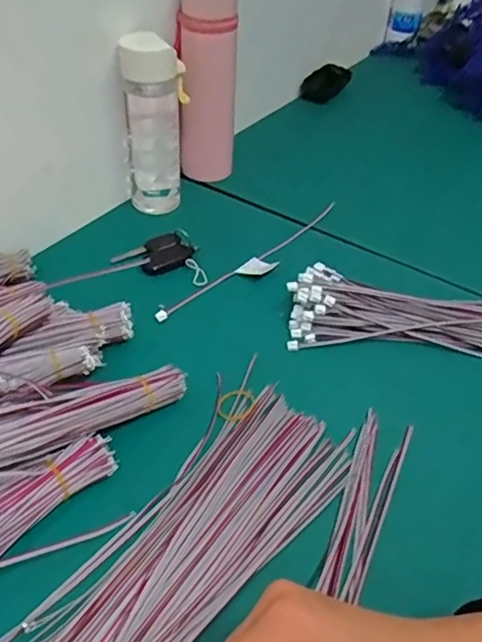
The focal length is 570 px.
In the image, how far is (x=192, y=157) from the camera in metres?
0.738

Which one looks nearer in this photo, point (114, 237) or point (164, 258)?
point (164, 258)

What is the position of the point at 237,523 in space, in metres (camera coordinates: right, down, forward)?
(-0.003, 0.143, 0.403)

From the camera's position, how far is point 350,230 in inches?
51.03

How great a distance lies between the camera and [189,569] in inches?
14.53

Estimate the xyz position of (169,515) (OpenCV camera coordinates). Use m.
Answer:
(-0.050, 0.136, 0.398)

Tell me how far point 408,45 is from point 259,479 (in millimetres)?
991

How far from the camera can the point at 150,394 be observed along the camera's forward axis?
0.453 m

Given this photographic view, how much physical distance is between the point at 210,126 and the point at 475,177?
1.949ft

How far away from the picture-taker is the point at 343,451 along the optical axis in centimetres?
45.3

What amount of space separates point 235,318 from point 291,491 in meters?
0.197

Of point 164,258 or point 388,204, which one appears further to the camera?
point 388,204

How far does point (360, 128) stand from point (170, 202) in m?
0.552

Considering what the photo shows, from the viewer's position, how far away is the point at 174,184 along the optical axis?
0.693m

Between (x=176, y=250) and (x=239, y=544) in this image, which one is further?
(x=176, y=250)

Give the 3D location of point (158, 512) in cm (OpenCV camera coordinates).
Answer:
(-5.8, 13.5, 40.1)

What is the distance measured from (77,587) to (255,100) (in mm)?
848

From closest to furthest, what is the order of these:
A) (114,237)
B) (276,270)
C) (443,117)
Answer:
(276,270), (114,237), (443,117)

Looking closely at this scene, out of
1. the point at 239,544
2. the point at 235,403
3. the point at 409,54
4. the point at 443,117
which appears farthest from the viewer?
the point at 409,54

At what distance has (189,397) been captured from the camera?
55.7 cm

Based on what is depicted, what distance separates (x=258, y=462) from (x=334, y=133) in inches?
30.77

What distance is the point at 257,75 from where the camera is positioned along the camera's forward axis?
94.7 centimetres

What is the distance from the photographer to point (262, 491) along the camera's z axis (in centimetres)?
42.3
